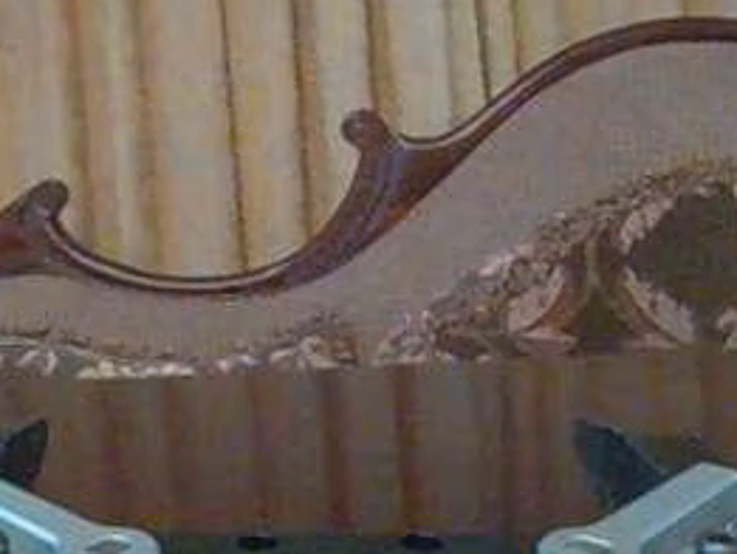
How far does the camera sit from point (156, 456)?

0.534 m or so.

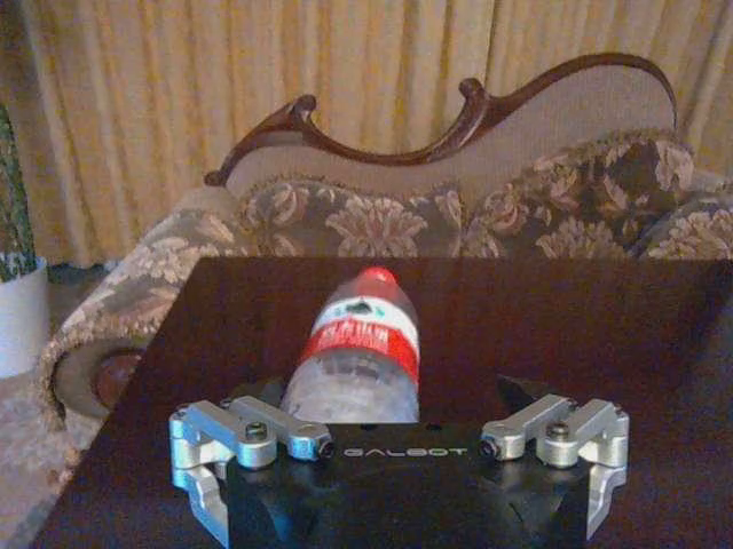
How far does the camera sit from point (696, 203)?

1.182 m or so.

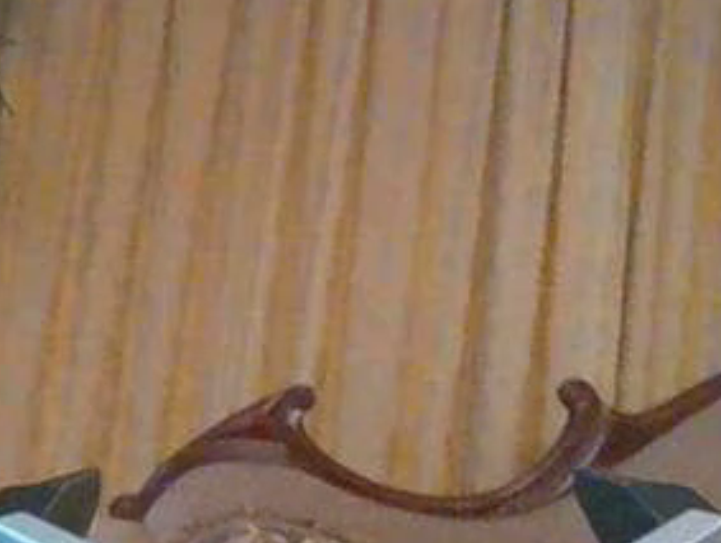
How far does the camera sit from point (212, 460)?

1.968 m or so.

